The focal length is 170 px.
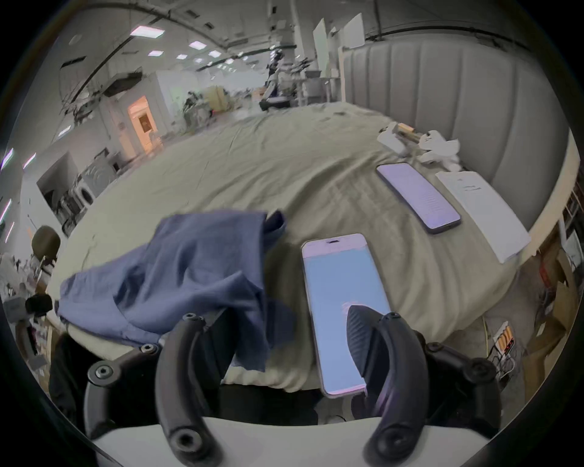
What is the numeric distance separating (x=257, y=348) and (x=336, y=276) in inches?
3.92

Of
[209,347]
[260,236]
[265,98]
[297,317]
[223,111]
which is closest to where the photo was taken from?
[209,347]

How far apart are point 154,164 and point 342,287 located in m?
0.993

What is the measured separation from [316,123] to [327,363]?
2.086 ft

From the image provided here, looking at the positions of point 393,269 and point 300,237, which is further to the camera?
point 300,237

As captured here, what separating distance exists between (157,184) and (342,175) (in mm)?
535

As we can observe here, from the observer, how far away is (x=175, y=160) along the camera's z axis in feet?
1.798

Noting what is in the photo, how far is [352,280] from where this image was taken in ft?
0.512

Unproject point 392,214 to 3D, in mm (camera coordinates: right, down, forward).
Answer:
(137, -26, 209)

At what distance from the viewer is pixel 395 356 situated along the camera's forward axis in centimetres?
6.1

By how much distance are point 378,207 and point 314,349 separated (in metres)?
0.196

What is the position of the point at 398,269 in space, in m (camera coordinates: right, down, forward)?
(0.112, 0.038, 0.158)

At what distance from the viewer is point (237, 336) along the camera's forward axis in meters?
0.126

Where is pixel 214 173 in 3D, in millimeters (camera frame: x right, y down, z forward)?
(-184, -141, 365)

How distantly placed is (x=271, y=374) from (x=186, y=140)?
115.1 centimetres

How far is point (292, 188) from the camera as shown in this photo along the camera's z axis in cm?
27.3

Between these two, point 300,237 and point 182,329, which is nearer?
point 182,329

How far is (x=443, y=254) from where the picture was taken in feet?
0.504

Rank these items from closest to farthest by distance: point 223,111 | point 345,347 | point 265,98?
point 345,347, point 265,98, point 223,111

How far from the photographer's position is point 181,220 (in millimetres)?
232

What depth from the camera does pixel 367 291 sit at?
14.7 centimetres

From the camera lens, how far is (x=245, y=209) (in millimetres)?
257

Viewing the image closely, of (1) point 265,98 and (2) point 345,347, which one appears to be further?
(1) point 265,98
